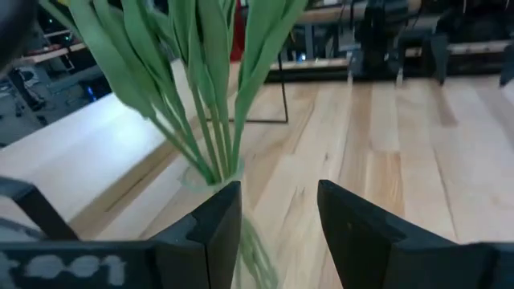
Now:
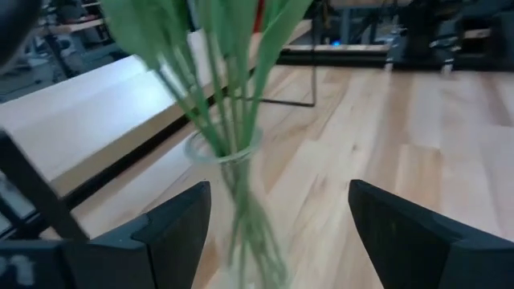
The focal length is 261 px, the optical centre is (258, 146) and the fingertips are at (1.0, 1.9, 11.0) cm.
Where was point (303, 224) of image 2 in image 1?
[288, 233]
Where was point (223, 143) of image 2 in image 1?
[212, 171]
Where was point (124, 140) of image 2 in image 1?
[124, 180]
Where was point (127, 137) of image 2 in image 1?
[126, 177]
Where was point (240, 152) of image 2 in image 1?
[228, 178]
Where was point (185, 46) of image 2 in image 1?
[175, 97]
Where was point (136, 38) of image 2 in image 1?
[132, 94]
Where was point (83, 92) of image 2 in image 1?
[73, 135]
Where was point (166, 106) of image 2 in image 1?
[157, 144]
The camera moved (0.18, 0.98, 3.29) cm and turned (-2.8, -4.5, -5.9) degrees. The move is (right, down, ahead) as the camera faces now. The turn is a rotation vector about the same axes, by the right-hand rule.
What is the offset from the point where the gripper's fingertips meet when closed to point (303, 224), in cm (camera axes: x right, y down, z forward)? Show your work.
In image 1: (288, 233)
Lens distortion: small
Corrected for the turn = (288, 233) rotated by (2.8, 4.5, 5.9) degrees = (300, 224)
Shift in x = 300 - 303 = -3 px, too small to triangulate
Depth: about 27.3 cm
Right of the camera = (x - centre x) * depth / focal length = (303 - 258) * 27.3 / 261 = 4.7 cm
Down from the camera = (y - centre y) * depth / focal length = (224 - 146) * 27.3 / 261 = 8.2 cm
Offset = (right, down, depth) - fingertips = (4.7, 8.2, 27.3) - (1.0, 1.9, 11.0) = (3.7, 6.3, 16.3) cm
Between the fingers? no
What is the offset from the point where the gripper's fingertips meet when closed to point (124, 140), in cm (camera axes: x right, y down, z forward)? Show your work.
In image 1: (124, 180)
Lens distortion: small
Corrected for the turn = (124, 180) rotated by (2.8, 4.5, 5.9) degrees = (147, 154)
Shift in x = 147 - 124 = 23 px
Pixels from centre = 147 - 258 = -111 px
Depth = (focal length * move right - pixels from centre * move ahead) / shift = (261 * 0.18 - (-111) * 3.29) / 23 = (46.98 - (-365.19)) / 23 = 412.17 / 23 = 17.9 cm
Right of the camera = (x - centre x) * depth / focal length = (124 - 258) * 17.9 / 261 = -9.2 cm
Down from the camera = (y - centre y) * depth / focal length = (140 - 146) * 17.9 / 261 = -0.4 cm
Offset = (right, down, depth) - fingertips = (-9.2, -0.4, 17.9) - (1.0, 1.9, 11.0) = (-10.2, -2.3, 6.9) cm
Between the fingers? no
